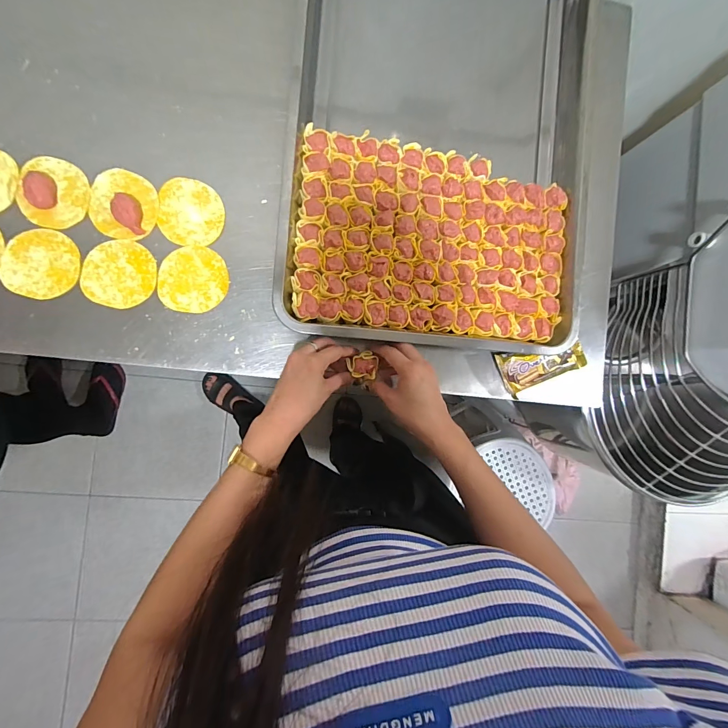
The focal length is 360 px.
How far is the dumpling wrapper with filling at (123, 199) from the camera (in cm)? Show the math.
Edge pixels: (123, 169), (123, 239)
Physical span: about 8.5 cm
Apparent span = 239 - 169 = 70 px
Distance = focal length * physical span / apparent span = 360 * 8.5 / 70 = 43.7 cm
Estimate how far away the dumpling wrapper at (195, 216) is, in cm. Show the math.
Edge pixels: (191, 178), (191, 245)
Physical span: about 8.5 cm
Apparent span = 245 - 178 = 67 px
Distance = focal length * physical span / apparent span = 360 * 8.5 / 67 = 45.7 cm
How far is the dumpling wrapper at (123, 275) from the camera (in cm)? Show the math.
Edge pixels: (80, 275), (157, 274)
Physical span: about 9.6 cm
Apparent span = sqrt((157 - 80)^2 + (275 - 274)^2) = 77 px
Distance = focal length * physical span / apparent span = 360 * 9.6 / 77 = 44.9 cm
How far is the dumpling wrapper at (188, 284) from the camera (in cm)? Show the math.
Edge pixels: (157, 280), (230, 281)
Physical span: about 9.3 cm
Apparent span = sqrt((230 - 157)^2 + (281 - 280)^2) = 73 px
Distance = focal length * physical span / apparent span = 360 * 9.3 / 73 = 45.9 cm
